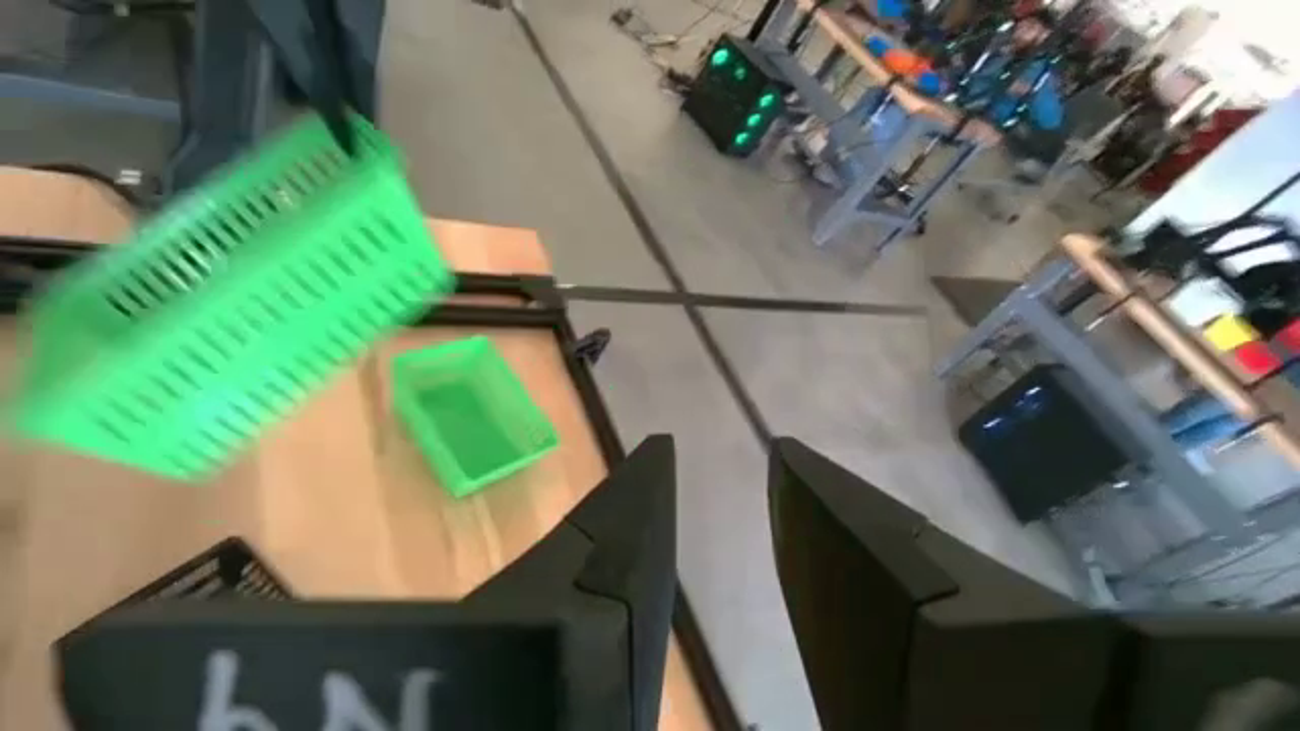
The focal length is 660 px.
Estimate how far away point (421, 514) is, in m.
0.60
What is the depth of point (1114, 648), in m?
0.04
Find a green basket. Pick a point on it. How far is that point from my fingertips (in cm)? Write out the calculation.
Where the fingertips would meet: pixel (711, 474), depth ≈ 10.9 cm
Green basket: pixel (206, 321), depth ≈ 29.7 cm
Ahead = object depth - fingertip depth = 29.7 - 10.9 = 18.8 cm
Right of the fingertips ≈ -21.3 cm
Down from the fingertips ≈ -3.7 cm
Straight-line distance = sqrt(ahead^2 + right^2 + down^2) = sqrt(18.8^2 + (-21.3)^2 + (-3.7)^2) = 28.6 cm
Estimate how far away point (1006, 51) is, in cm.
337.8
